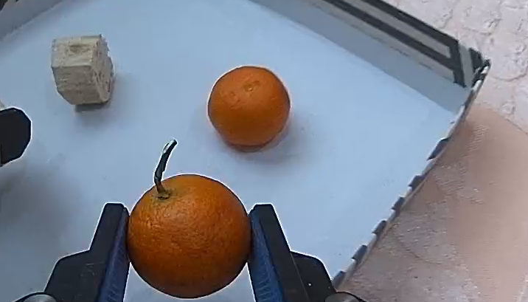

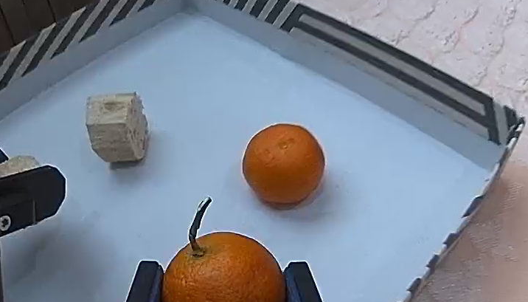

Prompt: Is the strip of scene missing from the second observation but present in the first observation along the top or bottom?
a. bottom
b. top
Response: a.

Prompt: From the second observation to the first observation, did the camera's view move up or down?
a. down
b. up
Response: a.

